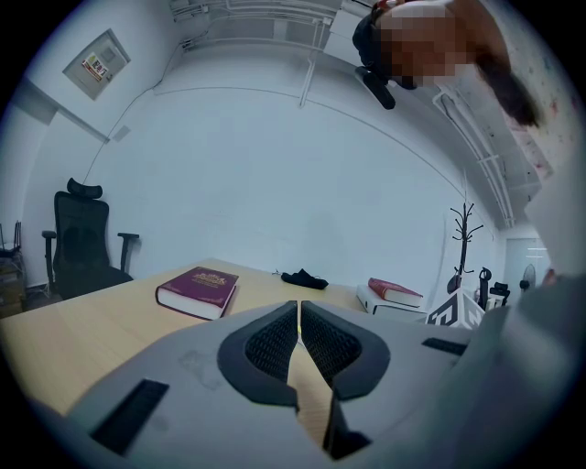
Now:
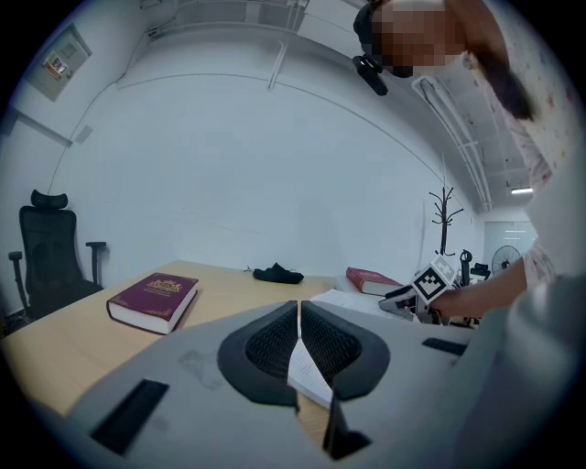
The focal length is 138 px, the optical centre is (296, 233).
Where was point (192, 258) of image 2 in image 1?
[224, 258]
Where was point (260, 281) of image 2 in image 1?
[288, 284]
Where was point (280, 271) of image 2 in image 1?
[306, 277]
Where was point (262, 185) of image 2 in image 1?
[294, 196]
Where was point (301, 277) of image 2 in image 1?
[326, 283]
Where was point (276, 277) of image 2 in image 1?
[302, 281]
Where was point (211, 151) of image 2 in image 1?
[249, 162]
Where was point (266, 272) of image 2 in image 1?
[293, 276]
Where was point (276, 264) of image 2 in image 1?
[302, 270]
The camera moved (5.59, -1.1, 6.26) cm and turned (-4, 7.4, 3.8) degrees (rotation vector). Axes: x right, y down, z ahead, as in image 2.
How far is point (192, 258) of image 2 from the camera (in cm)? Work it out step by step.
In image 1: (224, 258)
Lens distortion: too large to triangulate
Depth ≈ 65.1 cm
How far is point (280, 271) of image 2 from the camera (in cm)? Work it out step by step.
In image 1: (306, 277)
Lens distortion: small
With the camera's turn undone = (306, 277) rotated by (4, -7.4, -3.8) degrees = (291, 266)
Shift in x = 291 - 280 = 11 px
Pixels from centre = 291 - 296 = -5 px
Depth = (focal length * move right - pixels from centre * move ahead) / shift = (138 * 5.59 - (-5) * 6.26) / 11 = (771.42 - (-31.3)) / 11 = 802.72 / 11 = 73.0 cm
